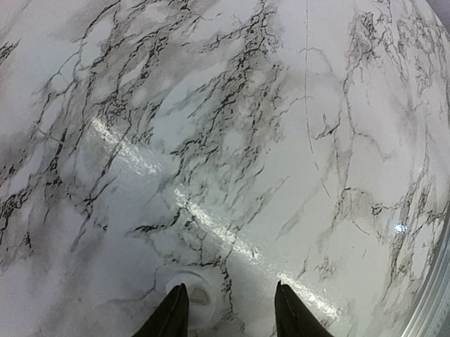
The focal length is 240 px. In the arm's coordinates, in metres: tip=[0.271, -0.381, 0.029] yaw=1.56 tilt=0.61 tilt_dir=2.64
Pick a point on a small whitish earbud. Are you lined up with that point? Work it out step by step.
Small whitish earbud: at (195, 295)
Where the gripper would land if lowered straight down: (219, 282)
Error right in the image: about -0.012 m
Error up in the image: about -0.006 m
Image right, in the arm's axes = (cos(yaw), sin(yaw)) = (cos(1.56), sin(1.56)) = (0.011, 1.000)
Image up, in the arm's axes = (-sin(yaw), cos(yaw)) = (-1.000, 0.011)
Move = error right * image right + error up * image up = -0.012 * (0.011, 1.000) + (-0.006) * (-1.000, 0.011) = (0.006, -0.012) m
Target = tip + move = (0.271, -0.381) + (0.006, -0.012) = (0.277, -0.393) m
Length of the move = sqrt(0.006^2 + (-0.012)^2) = 0.013 m
Lined up (within 0.02 m)? 0.013 < 0.02, so yes
